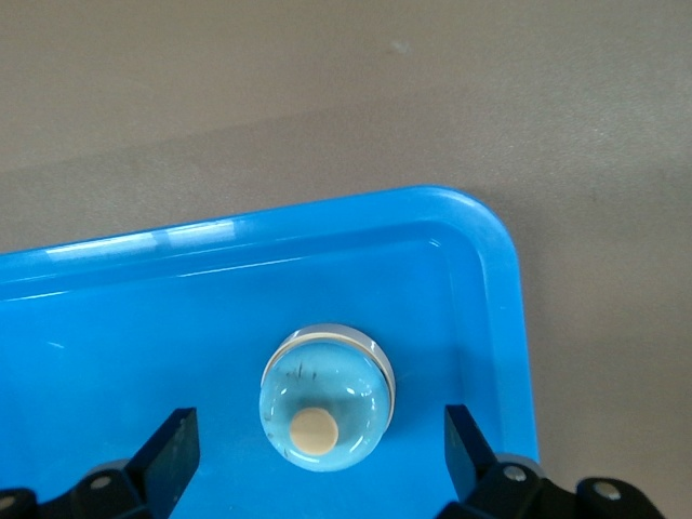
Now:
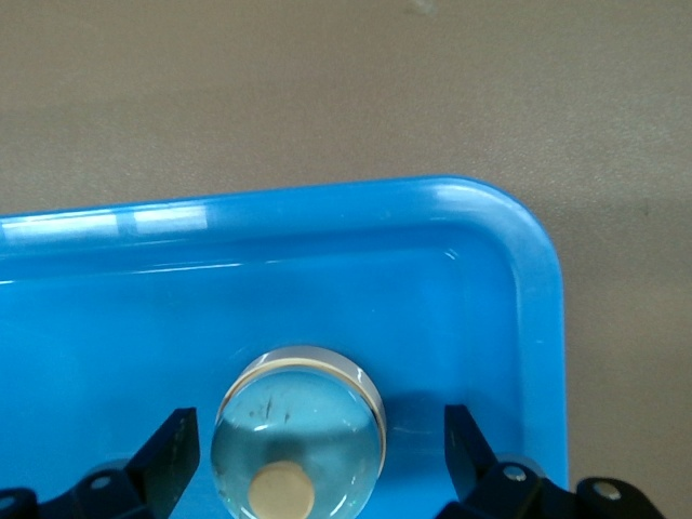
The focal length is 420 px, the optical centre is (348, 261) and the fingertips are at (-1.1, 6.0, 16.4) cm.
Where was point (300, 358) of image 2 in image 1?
[323, 332]
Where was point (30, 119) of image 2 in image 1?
[102, 160]
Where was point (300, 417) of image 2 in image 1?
[324, 376]
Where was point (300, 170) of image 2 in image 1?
[312, 185]
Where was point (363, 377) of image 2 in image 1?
[375, 347]
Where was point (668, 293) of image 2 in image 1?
[616, 263]
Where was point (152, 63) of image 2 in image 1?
[192, 109]
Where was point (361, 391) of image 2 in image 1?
[373, 357]
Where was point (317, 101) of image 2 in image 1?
[322, 129]
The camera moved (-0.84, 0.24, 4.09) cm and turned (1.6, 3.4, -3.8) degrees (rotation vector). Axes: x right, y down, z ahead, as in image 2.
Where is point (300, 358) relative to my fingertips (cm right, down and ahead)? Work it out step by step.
Same point in image 1: (323, 332)
Lens distortion: small
With the camera's turn undone = (323, 332) rotated by (-1.6, -3.4, 3.8) degrees = (293, 342)
Shift in y = 342 - 358 = -16 px
Pixels from centre = 342 - 261 = 81 px
Depth = (focal length * move down - pixels from centre * move ahead) / shift = (420 * 0.24 - 81 * 4.09) / (-16) = (100.8 - 331.29) / (-16) = -230.49 / (-16) = 14.4 cm
Right of the camera = (x - centre x) * depth / focal length = (300 - 348) * 14.4 / 420 = -1.6 cm
Down from the camera = (y - centre y) * depth / focal length = (358 - 261) * 14.4 / 420 = 3.3 cm
From the fingertips = (right, down, depth) - fingertips = (-1.6, 3.3, 14.4) - (-1.1, 6.0, 16.4) = (-0.5, -2.7, -2.0) cm
Would the fingertips close on that exact spot? no
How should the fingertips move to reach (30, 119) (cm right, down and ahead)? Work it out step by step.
Same point in image 1: (102, 160)
Lens distortion: small
With the camera's turn undone = (102, 160) rotated by (-1.6, -3.4, 3.8) degrees = (76, 151)
Shift in x = 76 - 30 = 46 px
Pixels from centre = 76 - 348 = -272 px
Depth = (focal length * move right - pixels from centre * move ahead) / shift = (420 * (-0.84) - (-272) * 4.09) / 46 = (-352.8 - (-1112.48)) / 46 = 759.68 / 46 = 16.5 cm
Right of the camera = (x - centre x) * depth / focal length = (30 - 348) * 16.5 / 420 = -12.5 cm
Down from the camera = (y - centre y) * depth / focal length = (119 - 261) * 16.5 / 420 = -5.6 cm
From the fingertips = (right, down, depth) - fingertips = (-12.5, -5.6, 16.5) - (-1.1, 6.0, 16.4) = (-11.4, -11.6, 0.1) cm
Would the fingertips close on that exact spot? no
